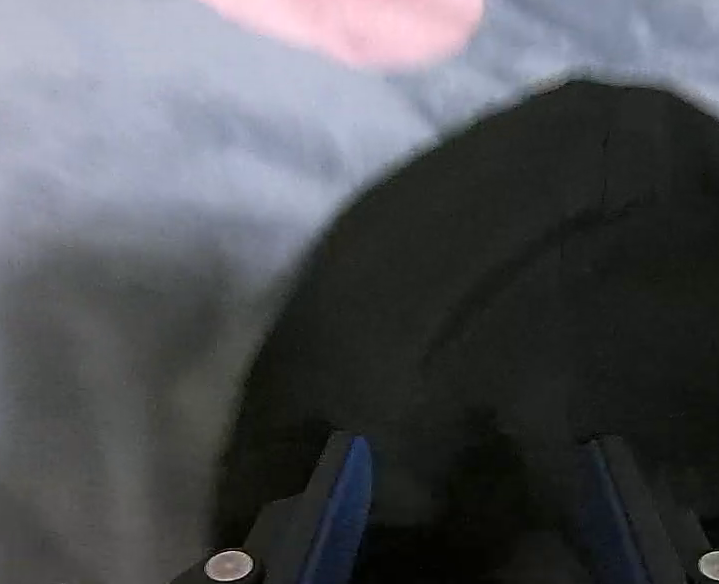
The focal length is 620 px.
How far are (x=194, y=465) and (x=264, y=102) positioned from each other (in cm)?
12.7

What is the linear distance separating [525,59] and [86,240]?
0.727ft

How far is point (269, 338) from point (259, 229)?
0.037m

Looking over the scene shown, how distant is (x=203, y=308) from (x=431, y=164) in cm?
9.3

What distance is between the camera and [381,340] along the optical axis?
0.172m

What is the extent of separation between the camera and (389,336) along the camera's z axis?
0.172 metres

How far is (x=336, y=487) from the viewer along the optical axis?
0.098 meters

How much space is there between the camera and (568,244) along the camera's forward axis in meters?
0.196

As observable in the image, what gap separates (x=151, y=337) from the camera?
0.166 meters

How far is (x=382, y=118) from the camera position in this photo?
234 mm

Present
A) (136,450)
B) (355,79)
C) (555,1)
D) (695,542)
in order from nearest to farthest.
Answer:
(695,542) → (136,450) → (355,79) → (555,1)

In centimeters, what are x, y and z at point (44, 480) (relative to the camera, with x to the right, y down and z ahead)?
(-8.3, 4.7, 13.9)

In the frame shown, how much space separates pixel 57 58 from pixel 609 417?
0.217 meters

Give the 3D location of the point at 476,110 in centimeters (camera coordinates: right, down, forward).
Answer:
(4.9, -7.9, 25.7)

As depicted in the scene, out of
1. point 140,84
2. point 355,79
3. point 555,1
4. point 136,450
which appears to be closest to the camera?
point 136,450

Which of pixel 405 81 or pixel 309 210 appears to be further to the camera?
pixel 405 81

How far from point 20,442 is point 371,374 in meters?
0.098

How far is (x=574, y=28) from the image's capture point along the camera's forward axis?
0.303 metres

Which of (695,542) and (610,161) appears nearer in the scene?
(695,542)

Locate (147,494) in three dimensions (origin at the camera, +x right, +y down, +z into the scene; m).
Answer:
(-0.057, 0.051, 0.148)

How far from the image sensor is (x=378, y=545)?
6.06 inches

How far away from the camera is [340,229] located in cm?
19.8

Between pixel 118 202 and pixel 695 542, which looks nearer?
pixel 695 542
